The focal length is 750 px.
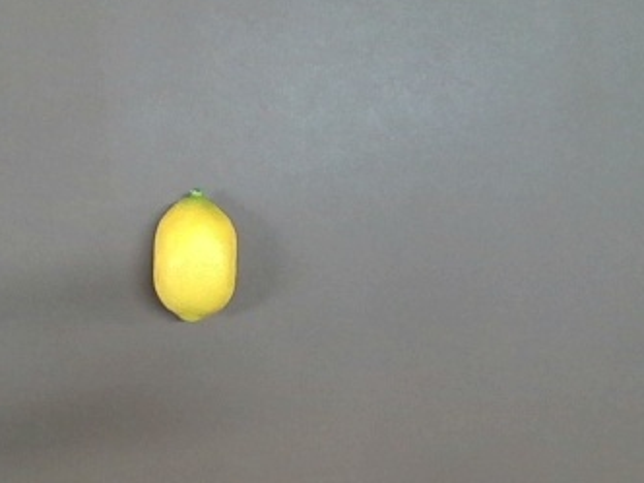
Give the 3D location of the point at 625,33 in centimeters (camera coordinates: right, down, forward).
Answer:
(22.1, -15.1, 60.2)

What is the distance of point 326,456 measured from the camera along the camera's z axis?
1.975ft

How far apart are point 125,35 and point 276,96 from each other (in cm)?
11.9

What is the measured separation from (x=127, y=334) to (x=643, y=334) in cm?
41.1

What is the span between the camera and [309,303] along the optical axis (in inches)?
23.21

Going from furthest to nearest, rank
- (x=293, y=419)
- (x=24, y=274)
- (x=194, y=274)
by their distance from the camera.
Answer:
(x=293, y=419) → (x=24, y=274) → (x=194, y=274)

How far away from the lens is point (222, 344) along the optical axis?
58.3 centimetres

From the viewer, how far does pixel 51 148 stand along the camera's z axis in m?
0.56

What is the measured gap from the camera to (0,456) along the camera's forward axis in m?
0.57

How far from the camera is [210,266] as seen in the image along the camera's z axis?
516 millimetres

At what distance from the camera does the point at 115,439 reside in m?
0.58

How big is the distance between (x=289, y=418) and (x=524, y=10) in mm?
353

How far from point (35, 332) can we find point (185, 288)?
14.1 centimetres

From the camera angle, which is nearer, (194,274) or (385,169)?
(194,274)

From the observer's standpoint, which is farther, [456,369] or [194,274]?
[456,369]

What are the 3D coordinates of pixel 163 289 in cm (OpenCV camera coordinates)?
(-11.2, 3.4, 52.5)

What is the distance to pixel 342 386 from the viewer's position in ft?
1.96

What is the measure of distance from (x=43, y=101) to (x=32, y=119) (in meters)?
0.02

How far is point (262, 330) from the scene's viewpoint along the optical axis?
58.7 centimetres

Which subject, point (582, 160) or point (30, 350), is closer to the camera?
point (30, 350)

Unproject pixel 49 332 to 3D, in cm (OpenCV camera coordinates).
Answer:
(-21.3, 7.1, 56.5)

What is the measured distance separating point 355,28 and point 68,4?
0.21m

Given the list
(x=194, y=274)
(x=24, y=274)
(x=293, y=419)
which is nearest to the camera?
(x=194, y=274)
